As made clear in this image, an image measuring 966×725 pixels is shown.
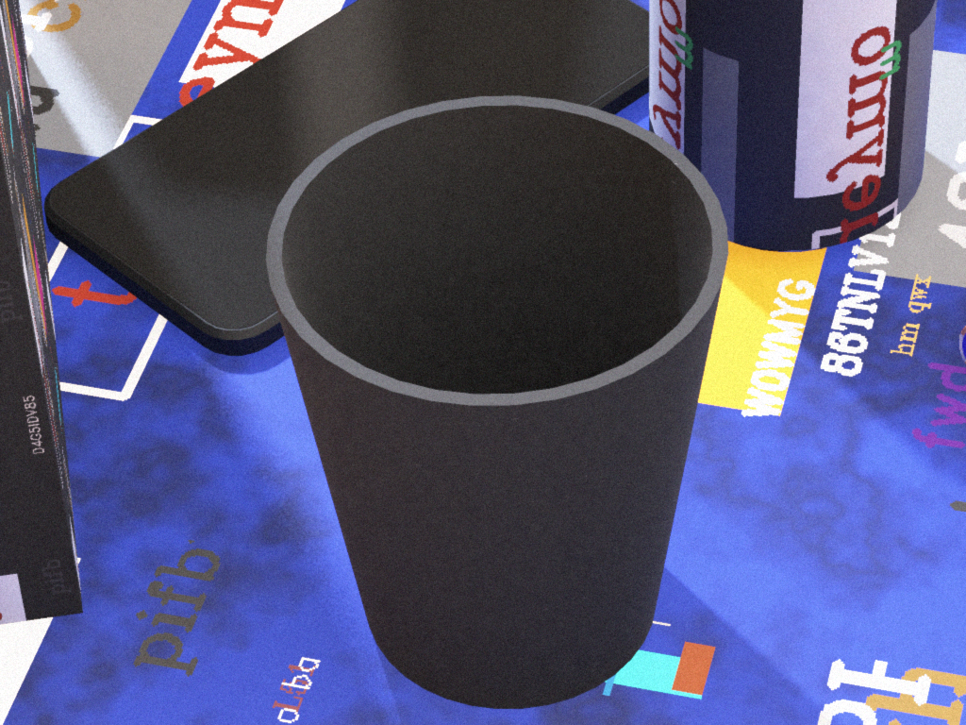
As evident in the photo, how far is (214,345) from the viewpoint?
744mm

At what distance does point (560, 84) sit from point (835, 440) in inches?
5.17

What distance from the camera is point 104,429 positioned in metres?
0.731

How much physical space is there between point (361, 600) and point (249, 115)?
6.45 inches

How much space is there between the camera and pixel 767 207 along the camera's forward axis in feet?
2.459

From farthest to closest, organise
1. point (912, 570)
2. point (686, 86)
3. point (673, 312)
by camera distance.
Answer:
point (686, 86) → point (912, 570) → point (673, 312)

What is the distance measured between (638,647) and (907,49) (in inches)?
6.05

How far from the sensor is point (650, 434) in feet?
2.015

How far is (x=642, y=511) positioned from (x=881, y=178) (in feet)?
0.495

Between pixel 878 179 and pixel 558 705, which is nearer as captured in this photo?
pixel 558 705

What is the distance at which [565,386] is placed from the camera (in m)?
0.592

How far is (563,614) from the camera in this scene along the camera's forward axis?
645 mm

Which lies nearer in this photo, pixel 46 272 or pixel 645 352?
pixel 645 352

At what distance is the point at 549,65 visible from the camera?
80.6 centimetres

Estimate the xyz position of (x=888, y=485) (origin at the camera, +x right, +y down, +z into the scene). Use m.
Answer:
(0.089, 0.027, 0.711)

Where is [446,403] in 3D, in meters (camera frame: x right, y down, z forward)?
(-0.007, 0.007, 0.590)

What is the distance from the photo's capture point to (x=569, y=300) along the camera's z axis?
67.5 cm

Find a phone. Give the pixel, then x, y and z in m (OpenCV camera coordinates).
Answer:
[292,105], at (-0.047, -0.063, 0.799)
